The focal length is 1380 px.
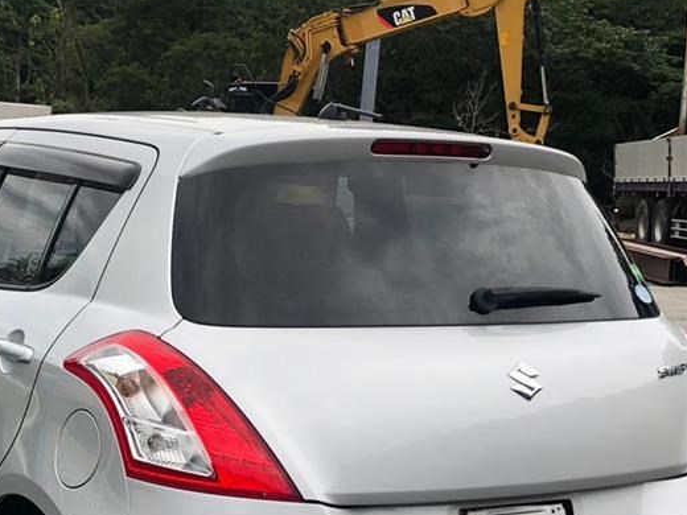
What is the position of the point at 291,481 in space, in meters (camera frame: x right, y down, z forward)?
(-0.11, 0.46, 2.84)

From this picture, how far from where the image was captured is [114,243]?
3324 mm

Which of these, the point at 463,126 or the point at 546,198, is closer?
the point at 546,198

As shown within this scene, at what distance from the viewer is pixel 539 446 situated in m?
3.11

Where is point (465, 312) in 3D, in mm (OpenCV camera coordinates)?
(284, 131, 3296)

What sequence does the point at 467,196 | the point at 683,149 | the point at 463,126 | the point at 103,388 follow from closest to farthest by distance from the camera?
the point at 103,388 < the point at 467,196 < the point at 683,149 < the point at 463,126

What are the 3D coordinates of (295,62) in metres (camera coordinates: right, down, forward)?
(-0.81, -3.14, 22.67)

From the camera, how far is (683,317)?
16.1m

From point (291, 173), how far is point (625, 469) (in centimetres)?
104

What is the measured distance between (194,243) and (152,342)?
286mm

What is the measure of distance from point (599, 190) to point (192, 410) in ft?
145

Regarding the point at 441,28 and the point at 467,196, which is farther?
the point at 441,28

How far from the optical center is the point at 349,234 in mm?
3300

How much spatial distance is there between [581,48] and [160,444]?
5007 centimetres

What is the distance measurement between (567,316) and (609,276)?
269 millimetres

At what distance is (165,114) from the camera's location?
4086 millimetres

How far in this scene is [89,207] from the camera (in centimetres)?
351

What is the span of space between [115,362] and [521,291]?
3.34 ft

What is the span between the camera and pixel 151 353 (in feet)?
9.76

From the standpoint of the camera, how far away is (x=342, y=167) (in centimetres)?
339

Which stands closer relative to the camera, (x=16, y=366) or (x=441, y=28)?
(x=16, y=366)

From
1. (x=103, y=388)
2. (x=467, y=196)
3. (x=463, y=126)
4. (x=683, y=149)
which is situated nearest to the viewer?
(x=103, y=388)

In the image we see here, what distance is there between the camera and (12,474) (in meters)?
3.24
